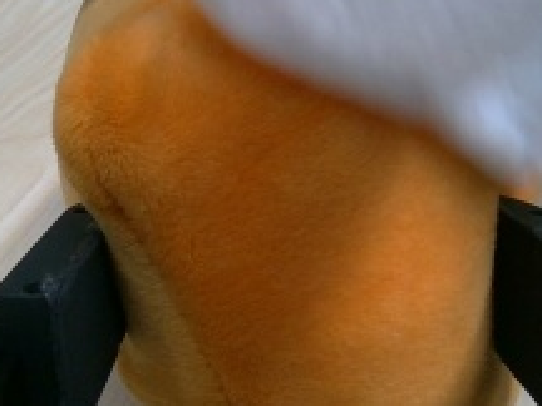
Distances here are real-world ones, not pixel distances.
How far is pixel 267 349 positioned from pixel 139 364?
2.6 cm

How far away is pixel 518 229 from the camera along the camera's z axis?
0.284ft

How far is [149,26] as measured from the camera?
77mm

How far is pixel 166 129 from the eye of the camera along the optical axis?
0.074 meters

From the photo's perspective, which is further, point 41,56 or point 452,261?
point 41,56

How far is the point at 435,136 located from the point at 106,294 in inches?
2.12

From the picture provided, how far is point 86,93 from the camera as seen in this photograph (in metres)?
0.078

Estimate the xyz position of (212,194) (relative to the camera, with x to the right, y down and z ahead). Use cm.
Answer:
(-0.8, -0.1, 7.3)

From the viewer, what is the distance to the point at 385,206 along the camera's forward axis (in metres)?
0.072

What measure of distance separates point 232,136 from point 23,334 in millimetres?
36

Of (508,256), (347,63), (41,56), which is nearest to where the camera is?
(347,63)

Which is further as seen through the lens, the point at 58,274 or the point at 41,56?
the point at 41,56

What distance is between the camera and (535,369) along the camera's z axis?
82 millimetres

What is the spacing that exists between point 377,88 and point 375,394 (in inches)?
1.63

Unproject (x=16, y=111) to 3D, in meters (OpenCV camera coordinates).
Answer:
(-0.103, -0.037, 0.216)

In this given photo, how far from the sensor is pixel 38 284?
68 mm

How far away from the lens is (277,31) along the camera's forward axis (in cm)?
6.2

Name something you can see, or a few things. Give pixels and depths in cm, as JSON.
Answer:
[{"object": "plush", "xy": [287, 204], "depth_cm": 7.2}]
